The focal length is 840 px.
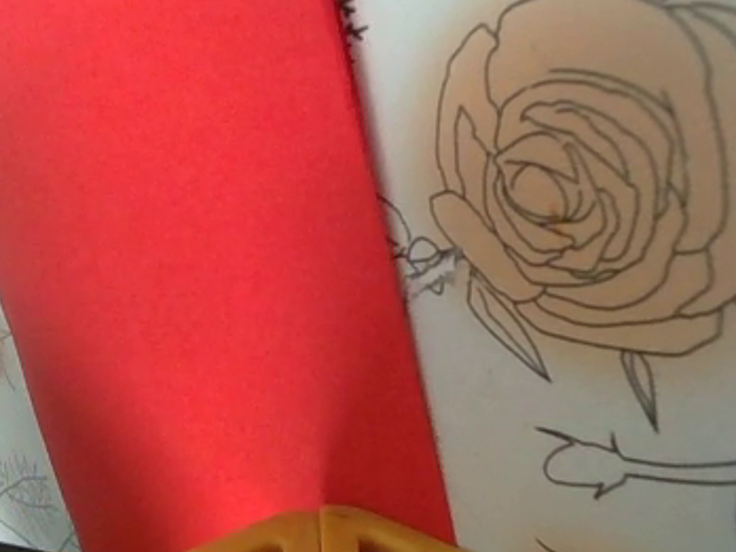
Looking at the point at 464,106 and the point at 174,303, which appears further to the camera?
the point at 174,303

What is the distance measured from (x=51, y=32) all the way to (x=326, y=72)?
5.1cm

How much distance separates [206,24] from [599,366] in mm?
50

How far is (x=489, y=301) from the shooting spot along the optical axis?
0.068m

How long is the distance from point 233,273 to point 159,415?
0.034m

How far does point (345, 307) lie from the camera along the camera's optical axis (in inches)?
3.17

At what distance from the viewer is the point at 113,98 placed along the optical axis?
0.098 m

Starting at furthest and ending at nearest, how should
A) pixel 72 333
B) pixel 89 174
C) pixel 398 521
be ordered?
pixel 72 333 → pixel 89 174 → pixel 398 521

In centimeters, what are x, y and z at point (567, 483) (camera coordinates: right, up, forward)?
(1.6, -1.7, 6.8)

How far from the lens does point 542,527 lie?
2.83 inches

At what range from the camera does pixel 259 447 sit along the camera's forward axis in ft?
0.324

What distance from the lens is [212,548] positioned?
8.1 cm

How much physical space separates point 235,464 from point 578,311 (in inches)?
2.22

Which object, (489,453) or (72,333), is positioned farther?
(72,333)

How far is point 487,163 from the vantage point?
64mm

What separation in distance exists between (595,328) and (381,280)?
0.069 ft

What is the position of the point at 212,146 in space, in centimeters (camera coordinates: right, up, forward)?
(-1.7, 1.4, 8.7)

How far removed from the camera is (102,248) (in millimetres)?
112

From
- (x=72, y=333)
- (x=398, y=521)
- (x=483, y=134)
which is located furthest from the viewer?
(x=72, y=333)

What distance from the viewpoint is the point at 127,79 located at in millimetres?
95

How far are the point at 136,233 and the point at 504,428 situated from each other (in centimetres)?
5.5

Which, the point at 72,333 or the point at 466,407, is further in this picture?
the point at 72,333

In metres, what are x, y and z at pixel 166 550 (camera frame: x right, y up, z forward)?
(-0.031, -0.042, 0.128)
